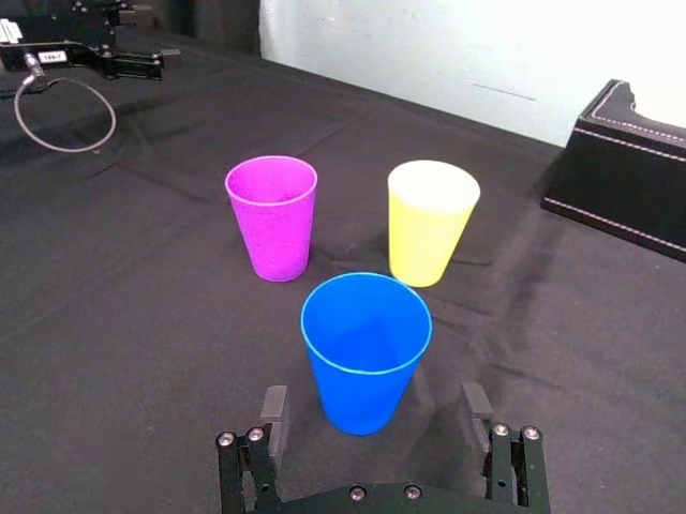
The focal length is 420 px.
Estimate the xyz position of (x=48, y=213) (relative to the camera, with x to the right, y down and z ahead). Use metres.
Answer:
(-0.279, -0.047, 0.390)

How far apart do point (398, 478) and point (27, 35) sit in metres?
0.47

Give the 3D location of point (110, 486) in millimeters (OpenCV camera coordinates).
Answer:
(-125, 118, 221)

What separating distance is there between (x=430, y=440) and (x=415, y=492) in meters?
0.14

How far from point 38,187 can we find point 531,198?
50.1 cm

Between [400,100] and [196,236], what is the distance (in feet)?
1.24

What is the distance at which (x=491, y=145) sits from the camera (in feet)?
1.70

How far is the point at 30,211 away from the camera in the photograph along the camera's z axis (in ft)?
1.29

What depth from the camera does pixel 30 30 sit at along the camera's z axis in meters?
0.37

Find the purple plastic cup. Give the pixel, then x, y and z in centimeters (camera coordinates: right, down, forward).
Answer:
(273, 217), at (-4.9, -3.0, 27.9)

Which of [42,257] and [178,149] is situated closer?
[42,257]

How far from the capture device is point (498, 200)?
16.93 inches

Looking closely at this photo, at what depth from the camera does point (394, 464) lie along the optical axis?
235mm

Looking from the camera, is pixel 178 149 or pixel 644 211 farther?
pixel 178 149

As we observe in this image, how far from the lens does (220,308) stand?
1.026 feet

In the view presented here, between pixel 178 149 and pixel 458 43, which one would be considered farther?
pixel 458 43

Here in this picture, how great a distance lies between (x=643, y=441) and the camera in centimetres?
24.8

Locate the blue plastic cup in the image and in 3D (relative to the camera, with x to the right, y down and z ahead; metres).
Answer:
(364, 354), at (0.011, 0.058, 0.268)

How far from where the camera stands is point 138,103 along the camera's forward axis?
22.56 inches

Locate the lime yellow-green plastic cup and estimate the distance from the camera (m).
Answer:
(431, 222), 0.279 m
